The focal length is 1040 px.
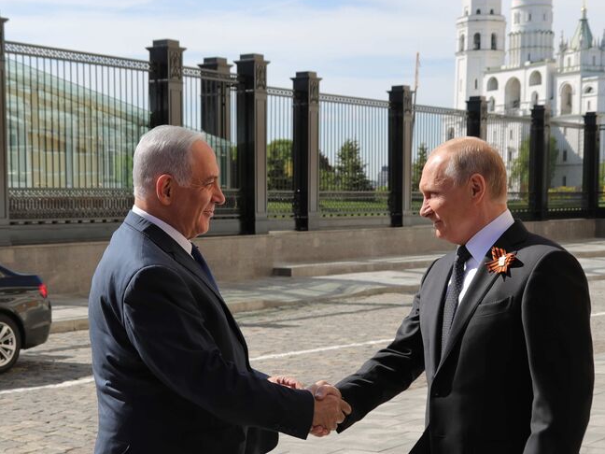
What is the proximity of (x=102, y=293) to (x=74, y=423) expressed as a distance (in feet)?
17.1

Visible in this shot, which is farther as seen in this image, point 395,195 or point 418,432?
point 395,195

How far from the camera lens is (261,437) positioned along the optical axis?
3.00 metres

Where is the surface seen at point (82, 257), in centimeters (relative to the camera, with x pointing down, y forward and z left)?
(51, 1720, 370)

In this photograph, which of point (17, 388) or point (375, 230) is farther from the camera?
point (375, 230)

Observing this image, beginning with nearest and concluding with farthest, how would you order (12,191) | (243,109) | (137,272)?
(137,272), (12,191), (243,109)

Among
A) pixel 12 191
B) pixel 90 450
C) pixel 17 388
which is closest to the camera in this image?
pixel 90 450

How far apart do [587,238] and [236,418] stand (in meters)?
33.5

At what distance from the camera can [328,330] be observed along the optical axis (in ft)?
44.2

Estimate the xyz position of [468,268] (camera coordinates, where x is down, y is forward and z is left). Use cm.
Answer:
(11, 284, -44)

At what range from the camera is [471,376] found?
2.67m

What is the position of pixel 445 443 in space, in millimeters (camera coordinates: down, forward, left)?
(567, 2755, -374)

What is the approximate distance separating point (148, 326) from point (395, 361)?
972 mm

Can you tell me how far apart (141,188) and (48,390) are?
6789 mm

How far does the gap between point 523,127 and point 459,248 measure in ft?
103

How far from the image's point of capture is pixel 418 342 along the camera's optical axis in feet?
10.6

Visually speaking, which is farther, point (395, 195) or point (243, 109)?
point (395, 195)

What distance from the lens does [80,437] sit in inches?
281

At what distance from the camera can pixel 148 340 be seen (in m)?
2.54

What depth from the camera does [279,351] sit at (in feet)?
37.3

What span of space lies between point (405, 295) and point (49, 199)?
634 cm

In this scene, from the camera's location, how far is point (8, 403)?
847 cm

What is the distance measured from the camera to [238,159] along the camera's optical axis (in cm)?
2143
